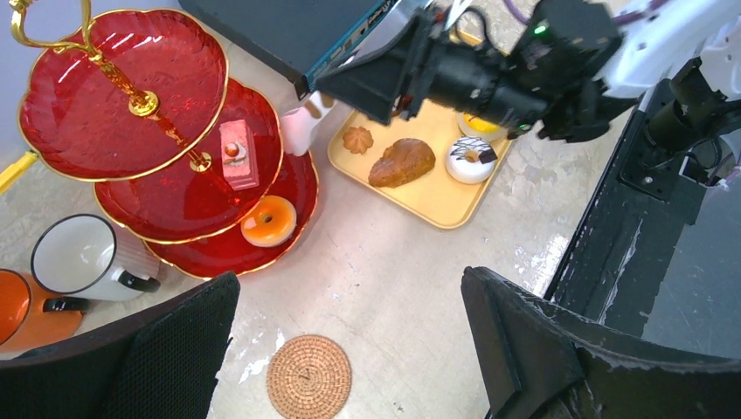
Input: Calling sorted(objects, key=lambda o: o.y) on pixel coordinates with y pointing down, which is first, the pink cake slice at (238, 140) or the glazed donut at (268, 223)?
1: the glazed donut 2: the pink cake slice
Output: 2
Input: Gripper's leading side when heading for the orange mug at (39, 313), camera view: left or right?
1: right 2: left
Output: 2
Input: If the white mug at (93, 264) got shoved toward the glazed donut at (268, 223), would it move to the right from the camera's view?
1: yes 2: no
Output: 1
Input: Suppose the camera were aimed squarely at the pink cake slice at (238, 140). Which way, left or right, should it pan to center the orange mug at (39, 313)?
1: right 2: left
Output: 2
Input: If this photo were flipped left-to-right, would the white mug at (93, 264) appear to the left or right of the glazed donut at (268, 223)?
1: right 2: left
Output: 1
Input: If y grows downward from the top of the photo, does the pink cake slice at (238, 140) have a smaller y than the orange mug at (39, 313)?
1: no 2: yes
Output: 2
